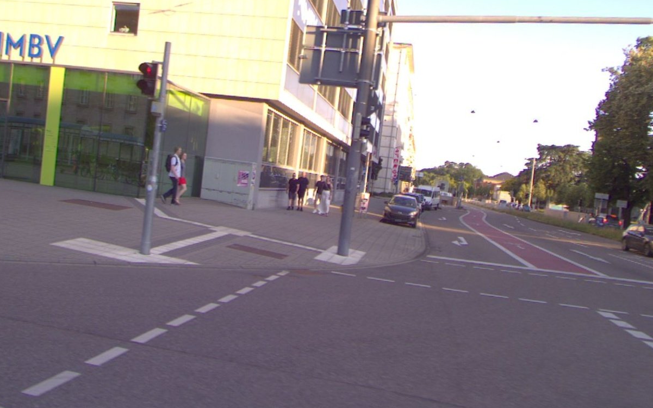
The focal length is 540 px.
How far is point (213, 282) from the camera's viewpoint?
26.6ft

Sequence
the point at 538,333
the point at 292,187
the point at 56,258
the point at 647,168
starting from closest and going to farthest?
1. the point at 538,333
2. the point at 56,258
3. the point at 292,187
4. the point at 647,168

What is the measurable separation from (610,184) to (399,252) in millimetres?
55722

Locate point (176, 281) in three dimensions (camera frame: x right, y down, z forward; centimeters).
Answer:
(-220, 109, 779)

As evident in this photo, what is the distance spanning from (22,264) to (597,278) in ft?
46.8

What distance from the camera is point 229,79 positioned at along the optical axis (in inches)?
816

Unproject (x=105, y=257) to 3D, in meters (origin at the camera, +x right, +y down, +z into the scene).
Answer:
(-3.61, 0.84, 8.61)

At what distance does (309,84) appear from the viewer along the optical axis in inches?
525

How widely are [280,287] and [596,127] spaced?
2640 inches

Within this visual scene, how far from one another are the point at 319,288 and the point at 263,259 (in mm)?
2333

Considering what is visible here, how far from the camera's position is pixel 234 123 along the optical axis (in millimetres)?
21093

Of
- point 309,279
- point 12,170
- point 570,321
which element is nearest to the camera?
point 570,321

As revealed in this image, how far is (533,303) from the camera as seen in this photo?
32.9ft

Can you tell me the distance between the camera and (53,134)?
1712cm

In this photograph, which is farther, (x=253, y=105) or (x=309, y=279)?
(x=253, y=105)

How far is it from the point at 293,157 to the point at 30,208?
16.4 metres

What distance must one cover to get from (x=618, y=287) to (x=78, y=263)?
12584mm

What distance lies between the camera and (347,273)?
10.9 metres

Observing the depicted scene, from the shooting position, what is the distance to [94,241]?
961 centimetres

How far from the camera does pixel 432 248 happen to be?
1946 cm

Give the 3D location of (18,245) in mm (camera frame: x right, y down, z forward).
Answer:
(-4970, 646, 8417)

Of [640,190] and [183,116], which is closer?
[183,116]

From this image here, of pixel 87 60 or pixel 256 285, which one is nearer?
pixel 256 285
